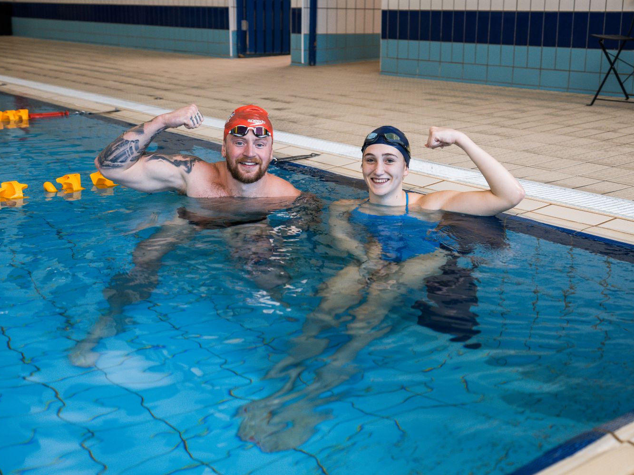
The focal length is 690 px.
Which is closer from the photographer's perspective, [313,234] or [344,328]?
[344,328]

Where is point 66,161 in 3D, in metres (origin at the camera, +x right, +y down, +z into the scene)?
(-2.02, -0.62, 5.57)

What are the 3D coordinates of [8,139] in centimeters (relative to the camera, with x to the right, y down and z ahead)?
(-288, -91, 643)

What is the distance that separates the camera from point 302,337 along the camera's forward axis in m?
2.58

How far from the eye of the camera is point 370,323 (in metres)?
2.65

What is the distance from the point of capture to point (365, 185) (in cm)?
453

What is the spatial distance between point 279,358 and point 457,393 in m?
0.63

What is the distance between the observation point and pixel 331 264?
10.7 ft

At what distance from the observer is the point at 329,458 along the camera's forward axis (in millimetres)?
1915

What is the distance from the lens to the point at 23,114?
7.57 m

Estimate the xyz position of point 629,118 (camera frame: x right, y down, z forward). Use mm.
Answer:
(3247, -1233, 7111)

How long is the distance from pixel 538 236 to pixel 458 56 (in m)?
7.49

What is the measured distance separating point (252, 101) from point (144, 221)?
5.06 meters

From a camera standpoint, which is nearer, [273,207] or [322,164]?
[273,207]

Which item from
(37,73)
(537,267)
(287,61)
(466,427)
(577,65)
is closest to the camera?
(466,427)

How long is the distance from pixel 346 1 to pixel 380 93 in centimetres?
530

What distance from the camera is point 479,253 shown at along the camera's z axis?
337 centimetres

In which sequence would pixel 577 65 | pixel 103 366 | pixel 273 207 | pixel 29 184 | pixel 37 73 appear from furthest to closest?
pixel 37 73 → pixel 577 65 → pixel 29 184 → pixel 273 207 → pixel 103 366

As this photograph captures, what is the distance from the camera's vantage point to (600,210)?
3866 mm

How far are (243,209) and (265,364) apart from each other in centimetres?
165

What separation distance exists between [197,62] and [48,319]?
40.6 feet

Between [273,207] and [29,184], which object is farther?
[29,184]

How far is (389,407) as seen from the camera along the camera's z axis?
2147 mm
